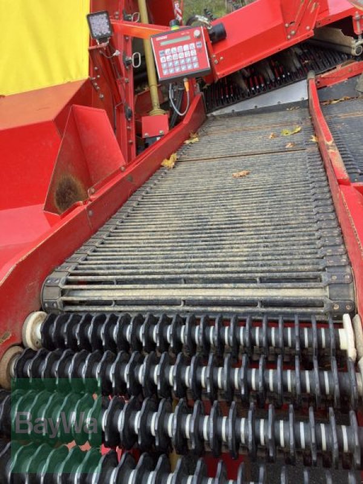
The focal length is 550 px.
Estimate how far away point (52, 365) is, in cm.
130.5
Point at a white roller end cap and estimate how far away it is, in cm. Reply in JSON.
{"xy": [349, 337], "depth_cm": 120.1}
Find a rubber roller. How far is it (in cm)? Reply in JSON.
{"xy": [190, 334], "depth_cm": 129.2}
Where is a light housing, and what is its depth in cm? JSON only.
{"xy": [100, 25], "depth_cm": 224.4}
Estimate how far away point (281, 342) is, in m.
1.237
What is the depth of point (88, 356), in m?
1.286
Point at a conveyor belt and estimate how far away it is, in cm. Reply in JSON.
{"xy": [219, 231], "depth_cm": 168.7}
